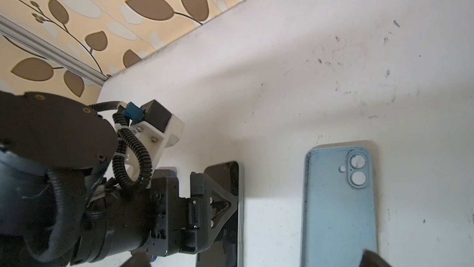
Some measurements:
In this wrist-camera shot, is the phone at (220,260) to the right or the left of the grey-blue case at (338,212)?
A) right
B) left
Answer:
B
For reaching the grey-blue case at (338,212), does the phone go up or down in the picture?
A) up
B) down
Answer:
A
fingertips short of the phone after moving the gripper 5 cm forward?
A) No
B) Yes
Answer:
B
